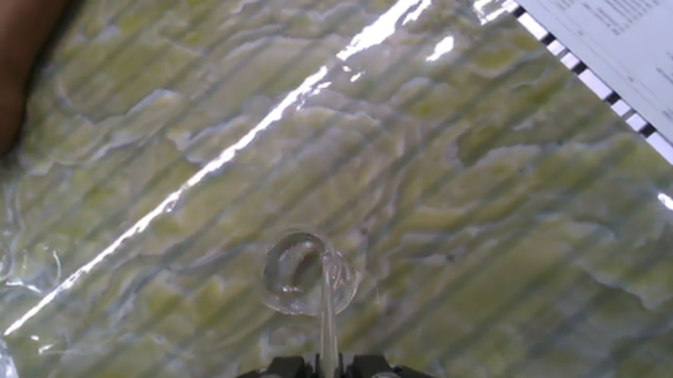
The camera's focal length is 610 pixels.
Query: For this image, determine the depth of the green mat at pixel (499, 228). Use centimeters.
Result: The camera sees the green mat at pixel (499, 228) at a depth of 52.5 cm.
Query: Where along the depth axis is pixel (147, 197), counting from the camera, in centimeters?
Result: Seen from the camera, pixel (147, 197) lies at a depth of 63.3 cm.
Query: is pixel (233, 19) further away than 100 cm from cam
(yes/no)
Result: No
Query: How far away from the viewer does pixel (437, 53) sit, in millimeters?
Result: Relative to the camera, pixel (437, 53) sits at a depth of 584 mm.
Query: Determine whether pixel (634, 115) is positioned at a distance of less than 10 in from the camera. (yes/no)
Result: No
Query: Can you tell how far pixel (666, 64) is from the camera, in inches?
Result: From the lens, pixel (666, 64) is about 20.5 in away.
